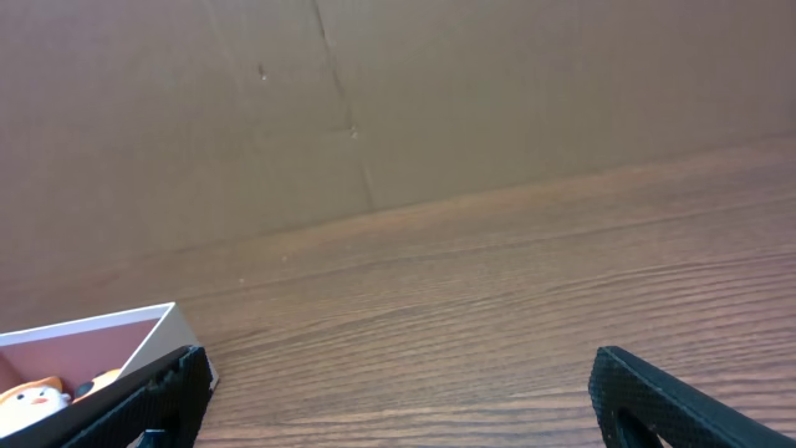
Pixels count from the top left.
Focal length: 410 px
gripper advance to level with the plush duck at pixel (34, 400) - 17.5 centimeters
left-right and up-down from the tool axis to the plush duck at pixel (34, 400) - left: 31.0 centimeters / down: 21.0 centimeters
